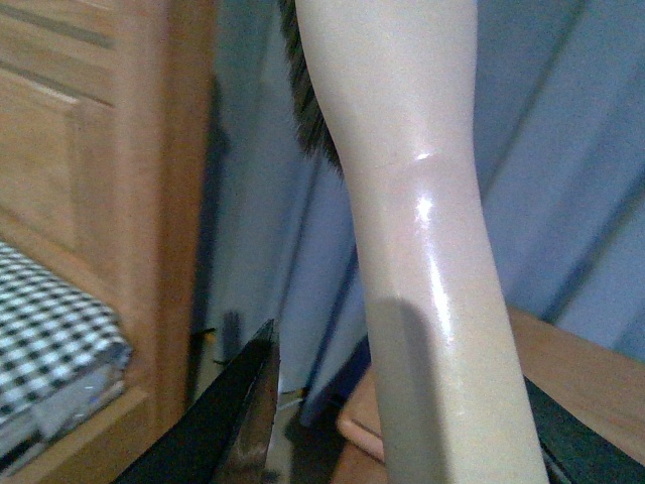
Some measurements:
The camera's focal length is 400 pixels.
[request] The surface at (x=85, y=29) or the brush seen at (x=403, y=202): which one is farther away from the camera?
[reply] The surface at (x=85, y=29) is further away.
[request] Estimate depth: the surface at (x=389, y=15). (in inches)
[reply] About 3.3 in.
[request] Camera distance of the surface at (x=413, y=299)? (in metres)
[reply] Estimated at 0.074 m.
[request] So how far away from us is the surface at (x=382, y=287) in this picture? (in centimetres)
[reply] It's 7.8 cm away.
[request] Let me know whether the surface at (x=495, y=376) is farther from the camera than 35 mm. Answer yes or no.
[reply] yes
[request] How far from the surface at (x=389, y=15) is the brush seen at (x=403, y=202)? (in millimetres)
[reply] Estimated: 41 mm.
